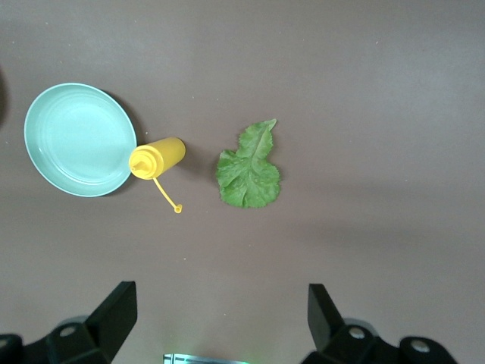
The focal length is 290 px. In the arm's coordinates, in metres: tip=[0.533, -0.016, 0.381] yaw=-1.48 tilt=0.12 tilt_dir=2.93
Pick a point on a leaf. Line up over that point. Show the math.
Leaf: pixel (248, 180)
Where the gripper would land: (243, 168)
Gap right in the image ~ 0.008 m
Gap up in the image ~ -0.023 m
Image right, in the arm's axes = (cos(yaw), sin(yaw)) = (cos(-1.48), sin(-1.48)) = (0.091, -0.996)
Image up, in the arm's axes = (-sin(yaw), cos(yaw)) = (0.996, 0.091)
Move = gap right * image right + gap up * image up = 0.008 * (0.091, -0.996) + (-0.023) * (0.996, 0.091) = (-0.022, -0.010) m
Goal = tip + move = (0.533, -0.016) + (-0.022, -0.010) = (0.511, -0.026) m
Distance to move = sqrt((-0.022)**2 + (-0.010)**2) = 0.024 m
Lined up to begin with (within 0.02 m)? 0.024 >= 0.02, so no
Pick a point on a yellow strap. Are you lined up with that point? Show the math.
Yellow strap: pixel (177, 208)
Where the gripper would land: (243, 168)
Gap right in the image ~ -0.092 m
Gap up in the image ~ -0.036 m
Image right, in the arm's axes = (cos(yaw), sin(yaw)) = (cos(-1.48), sin(-1.48)) = (0.091, -0.996)
Image up, in the arm's axes = (-sin(yaw), cos(yaw)) = (0.996, 0.091)
Move = gap right * image right + gap up * image up = -0.092 * (0.091, -0.996) + (-0.036) * (0.996, 0.091) = (-0.044, 0.088) m
Goal = tip + move = (0.533, -0.016) + (-0.044, 0.088) = (0.489, 0.072) m
Distance to move = sqrt((-0.044)**2 + 0.088**2) = 0.098 m
Lined up (within 0.02 m)? 0.098 >= 0.02, so no
